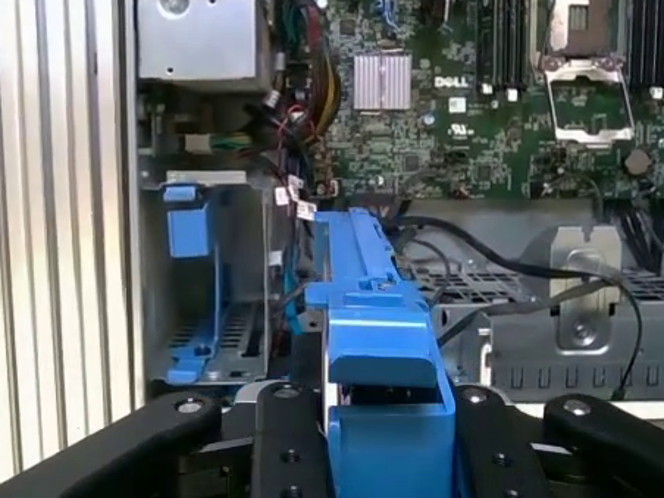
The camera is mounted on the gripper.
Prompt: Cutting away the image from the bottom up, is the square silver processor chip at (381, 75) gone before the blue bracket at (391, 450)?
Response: No

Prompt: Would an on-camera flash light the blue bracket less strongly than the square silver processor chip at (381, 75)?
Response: No

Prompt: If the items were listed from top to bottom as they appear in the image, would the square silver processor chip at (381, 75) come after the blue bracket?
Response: No

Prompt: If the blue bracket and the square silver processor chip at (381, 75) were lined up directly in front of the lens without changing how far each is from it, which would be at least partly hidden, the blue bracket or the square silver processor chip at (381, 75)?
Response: The square silver processor chip

